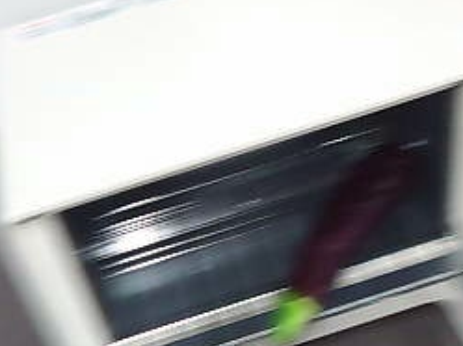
Query: the eggplant located at column 378, row 179, width
Reply in plain English.
Result: That'd be about 0.033 metres.
Query: Let me know the length of the eggplant located at column 378, row 179. Reply in plain English.
Result: That's around 0.148 metres.
